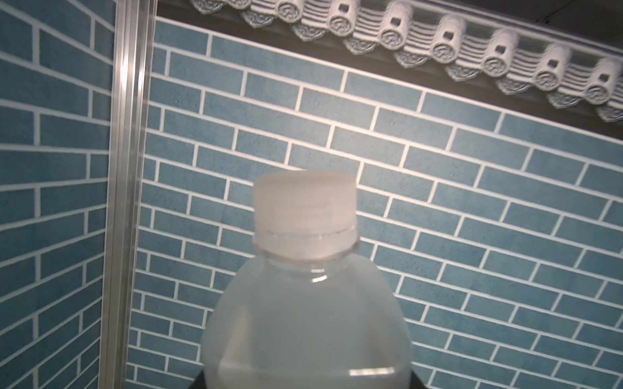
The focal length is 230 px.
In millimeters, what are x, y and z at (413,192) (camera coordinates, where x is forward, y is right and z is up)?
(390, 171, 0)

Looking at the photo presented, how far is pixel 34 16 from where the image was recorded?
246mm

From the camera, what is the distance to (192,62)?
0.369 meters

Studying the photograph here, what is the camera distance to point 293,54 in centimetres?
36.7

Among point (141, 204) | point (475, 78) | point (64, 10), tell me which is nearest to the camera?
point (64, 10)

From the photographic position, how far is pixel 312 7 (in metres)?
0.358

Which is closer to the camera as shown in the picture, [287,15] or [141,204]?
[287,15]

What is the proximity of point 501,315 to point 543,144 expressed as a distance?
11.28 inches

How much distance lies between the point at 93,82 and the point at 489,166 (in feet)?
1.978

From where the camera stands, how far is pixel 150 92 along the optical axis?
37.4 centimetres

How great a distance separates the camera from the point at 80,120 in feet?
1.005

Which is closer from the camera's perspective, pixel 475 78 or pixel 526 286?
pixel 475 78

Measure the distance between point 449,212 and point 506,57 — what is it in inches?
8.75

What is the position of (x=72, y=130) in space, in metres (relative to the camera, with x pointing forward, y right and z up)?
(0.297, -0.317, 0.079)

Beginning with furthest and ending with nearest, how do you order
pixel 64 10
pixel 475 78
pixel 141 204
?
1. pixel 141 204
2. pixel 475 78
3. pixel 64 10

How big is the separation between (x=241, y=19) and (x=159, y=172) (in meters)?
0.265

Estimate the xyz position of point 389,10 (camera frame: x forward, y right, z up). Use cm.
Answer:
(35.6, 11.2, 24.7)

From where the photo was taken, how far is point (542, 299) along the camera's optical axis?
0.415 metres

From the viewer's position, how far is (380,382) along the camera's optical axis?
2.74 inches

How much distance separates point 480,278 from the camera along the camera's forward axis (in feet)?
1.345

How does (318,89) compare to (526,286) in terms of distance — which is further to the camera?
(526,286)

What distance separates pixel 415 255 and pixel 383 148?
0.611 ft

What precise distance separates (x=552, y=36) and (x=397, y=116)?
22.2 cm
